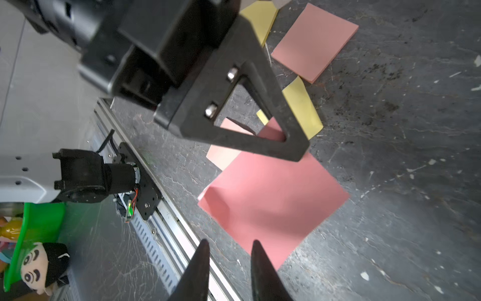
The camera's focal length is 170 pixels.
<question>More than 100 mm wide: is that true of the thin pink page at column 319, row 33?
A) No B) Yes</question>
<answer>A) No</answer>
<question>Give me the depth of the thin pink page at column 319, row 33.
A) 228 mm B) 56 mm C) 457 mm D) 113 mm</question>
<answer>A) 228 mm</answer>
